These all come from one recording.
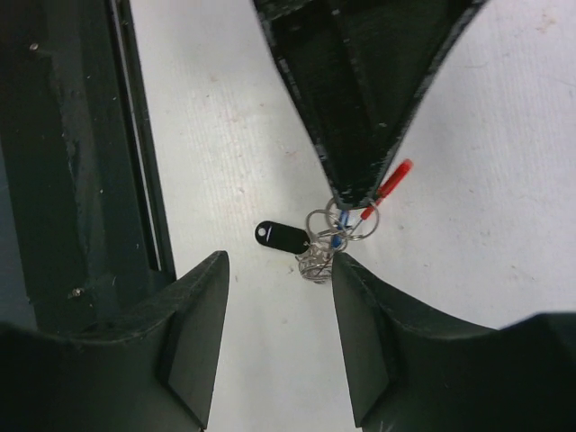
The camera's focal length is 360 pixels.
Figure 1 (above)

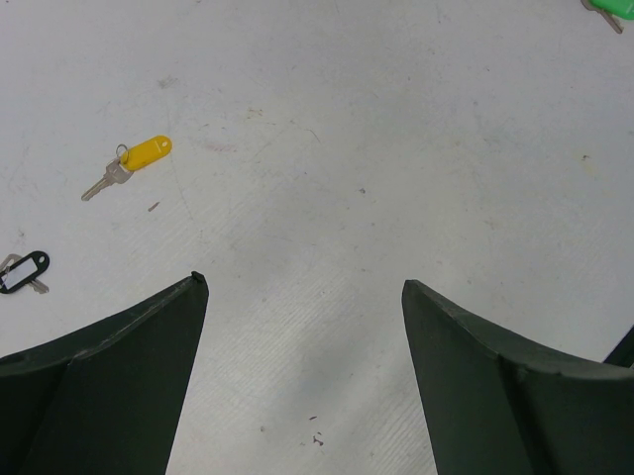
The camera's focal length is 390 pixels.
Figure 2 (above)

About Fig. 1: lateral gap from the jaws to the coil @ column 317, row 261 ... right 0.030 meters
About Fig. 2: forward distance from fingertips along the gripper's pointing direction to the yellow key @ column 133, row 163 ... 0.198 meters
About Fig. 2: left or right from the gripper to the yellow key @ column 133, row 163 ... left
